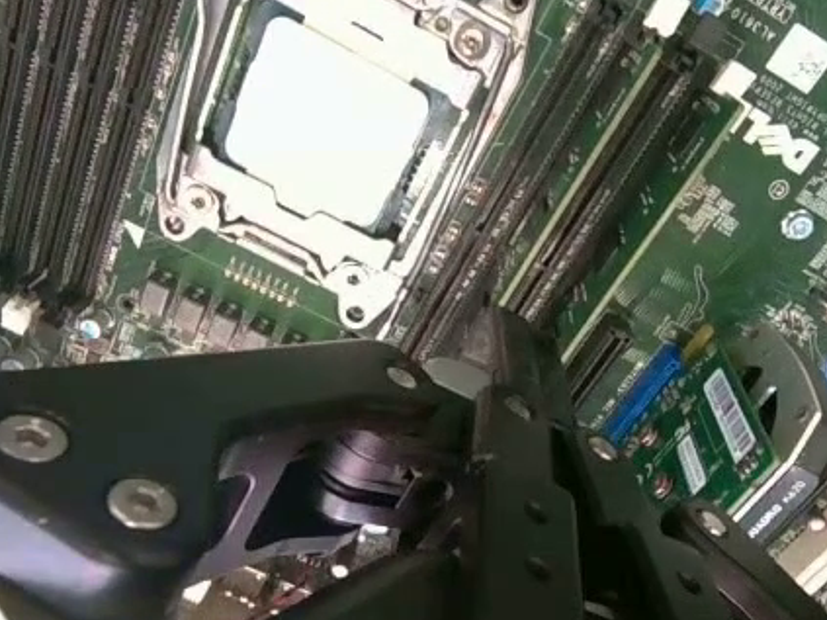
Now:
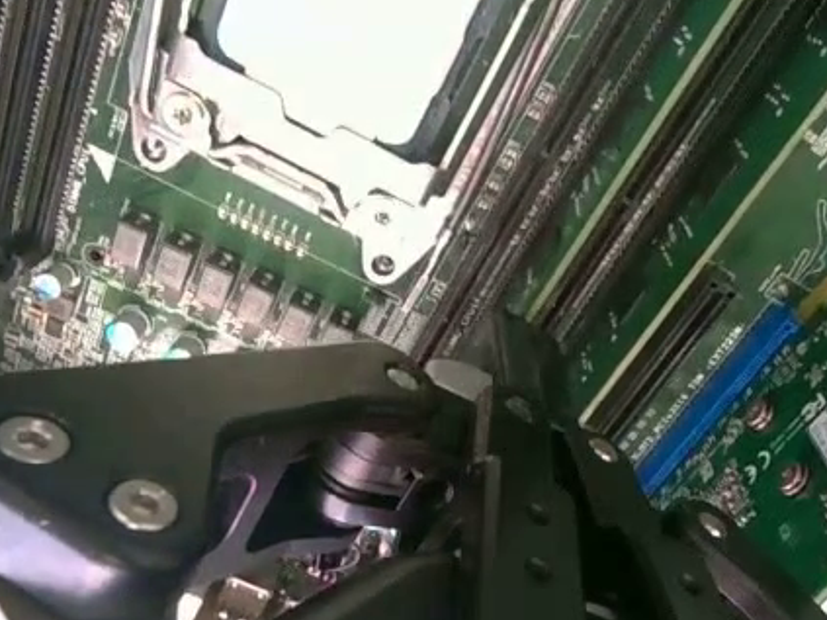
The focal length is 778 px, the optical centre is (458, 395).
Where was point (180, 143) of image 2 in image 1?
[195, 221]
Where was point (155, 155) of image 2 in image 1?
[175, 228]
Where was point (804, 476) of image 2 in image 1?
[669, 484]
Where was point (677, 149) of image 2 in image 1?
[582, 227]
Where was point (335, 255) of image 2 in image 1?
[317, 306]
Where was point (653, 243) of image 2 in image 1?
[564, 300]
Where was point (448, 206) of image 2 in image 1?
[405, 269]
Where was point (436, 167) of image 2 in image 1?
[395, 241]
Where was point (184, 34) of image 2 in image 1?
[200, 142]
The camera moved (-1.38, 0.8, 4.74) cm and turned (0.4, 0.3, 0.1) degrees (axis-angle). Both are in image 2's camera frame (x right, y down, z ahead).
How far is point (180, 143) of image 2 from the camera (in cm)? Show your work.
In image 1: (195, 221)
Lens distortion: small
With the camera's turn undone = (195, 221) rotated by (-0.4, -0.3, -0.1) degrees = (191, 227)
Shift in y = 227 − 143 = 84 px
Pixels from centre = 227 − 395 = -168 px
Depth = (focal length × move down − pixels from centre × move ahead) ÷ shift = (778 × 0.8 − (-168) × 4.74) ÷ 84 = (622.4 − (-796.32)) ÷ 84 = 1418.72 ÷ 84 = 16.9 cm
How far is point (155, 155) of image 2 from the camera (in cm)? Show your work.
In image 1: (175, 228)
Lens distortion: small
With the camera's turn undone = (175, 228) rotated by (-0.4, -0.3, -0.1) degrees = (171, 234)
Shift in y = 234 − 155 = 79 px
Pixels from centre = 234 − 395 = -161 px
Depth = (focal length × move down − pixels from centre × move ahead) ÷ shift = (778 × 0.8 − (-161) × 4.74) ÷ 79 = (622.4 − (-763.14)) ÷ 79 = 1385.54 ÷ 79 = 17.5 cm
